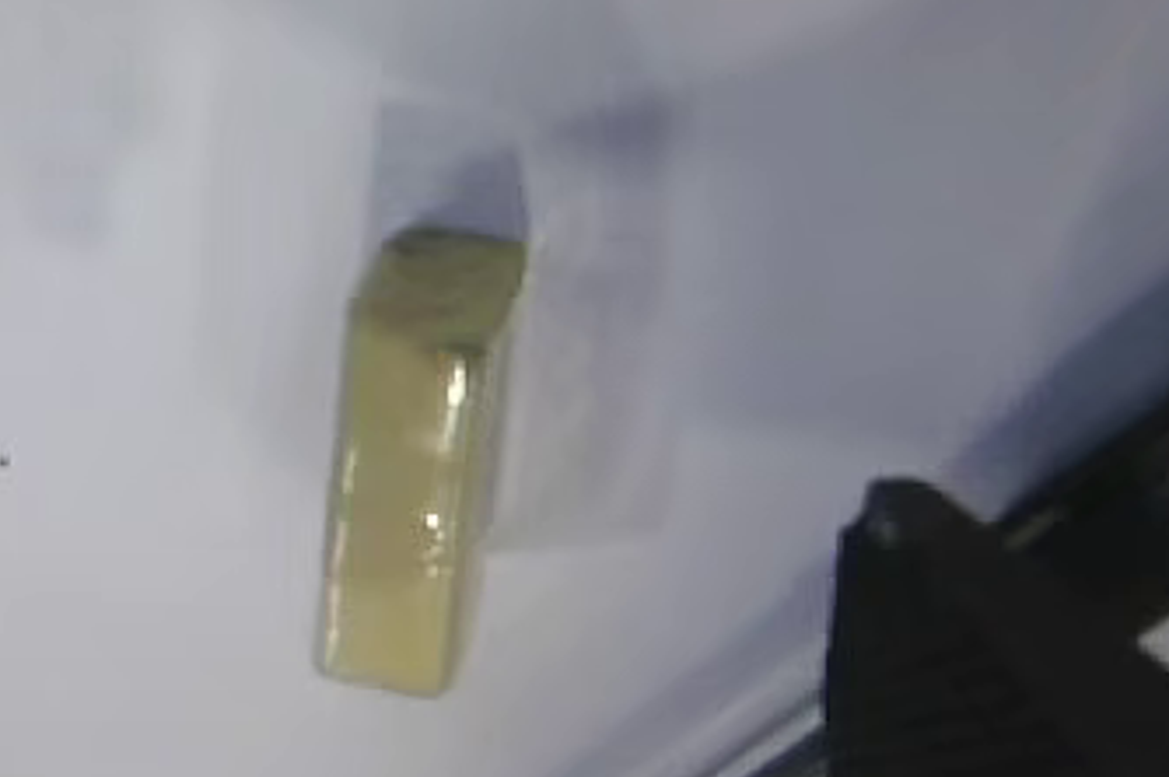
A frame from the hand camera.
The distance between the lens and the pale yellow eraser is 5 in.
